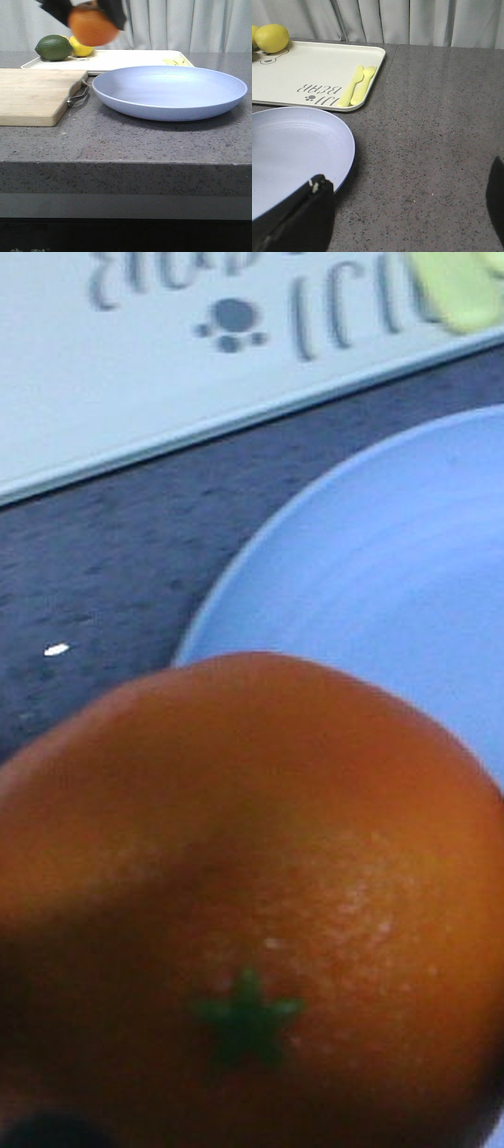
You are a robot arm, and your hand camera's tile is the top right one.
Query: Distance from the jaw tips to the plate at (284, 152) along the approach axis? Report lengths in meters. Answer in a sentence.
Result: The approach depth from the fingertips to the plate at (284, 152) is about 0.248 m.
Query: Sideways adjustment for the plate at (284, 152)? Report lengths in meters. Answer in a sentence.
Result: The left/right displacement of the plate at (284, 152) relative to the tool tip is 0.182 m to the left.
